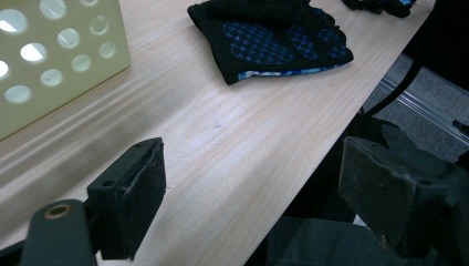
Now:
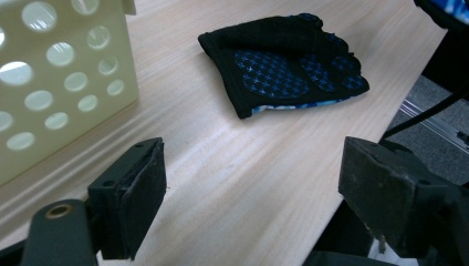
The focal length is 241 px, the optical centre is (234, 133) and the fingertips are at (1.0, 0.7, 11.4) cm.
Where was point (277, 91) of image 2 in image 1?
[262, 58]
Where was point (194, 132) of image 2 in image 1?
[183, 96]
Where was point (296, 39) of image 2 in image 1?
[282, 10]
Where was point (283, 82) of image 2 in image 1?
[269, 50]
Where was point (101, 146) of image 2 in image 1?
[95, 107]
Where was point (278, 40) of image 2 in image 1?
[264, 11]
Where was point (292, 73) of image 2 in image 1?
[278, 43]
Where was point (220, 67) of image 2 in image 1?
[208, 36]
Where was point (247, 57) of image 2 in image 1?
[234, 27]
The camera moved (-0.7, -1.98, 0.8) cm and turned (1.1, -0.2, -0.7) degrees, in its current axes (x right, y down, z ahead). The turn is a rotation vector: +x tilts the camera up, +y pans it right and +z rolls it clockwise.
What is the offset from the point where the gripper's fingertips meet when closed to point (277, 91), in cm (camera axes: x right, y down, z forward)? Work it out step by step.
Match in image 1: (262, 58)
Lens distortion: small
With the camera's turn undone = (262, 58) rotated by (-1.1, 0.2, 0.7) degrees = (264, 63)
Parallax in y = 63 − 91 = -28 px
Pixels from centre = 63 − 133 = -70 px
Depth = (focal length × move down − pixels from centre × move ahead) ÷ parallax = (241 × (-1.98) − (-70) × 0.8) ÷ (-28) = (-477.18 − (-56)) ÷ (-28) = -421.18 ÷ (-28) = 15.0 cm
Right of the camera = (x − centre x) × depth ÷ focal length = (277 − 234) × 15.0 ÷ 241 = 2.7 cm
Down from the camera = (y − centre y) × depth ÷ focal length = (91 − 133) × 15.0 ÷ 241 = -2.6 cm
From the fingertips = (right, down, depth) − fingertips = (2.7, -2.6, 15.0) − (1.0, 0.7, 11.4) = (1.7, -3.3, 3.6) cm
Between the fingers? no
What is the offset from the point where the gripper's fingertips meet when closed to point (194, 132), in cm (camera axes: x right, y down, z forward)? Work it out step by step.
Match in image 1: (183, 96)
Lens distortion: small
With the camera's turn undone = (183, 96) rotated by (-1.1, 0.2, 0.7) degrees = (184, 100)
Parallax in y = 100 − 132 = -32 px
Pixels from centre = 100 − 133 = -33 px
Depth = (focal length × move down − pixels from centre × move ahead) ÷ parallax = (241 × (-1.98) − (-33) × 0.8) ÷ (-32) = (-477.18 − (-26.4)) ÷ (-32) = -450.78 ÷ (-32) = 14.1 cm
Right of the camera = (x − centre x) × depth ÷ focal length = (194 − 234) × 14.1 ÷ 241 = -2.3 cm
Down from the camera = (y − centre y) × depth ÷ focal length = (132 − 133) × 14.1 ÷ 241 = -0.1 cm
From the fingertips = (right, down, depth) − fingertips = (-2.3, -0.1, 14.1) − (1.0, 0.7, 11.4) = (-3.3, -0.8, 2.7) cm
Between the fingers? no
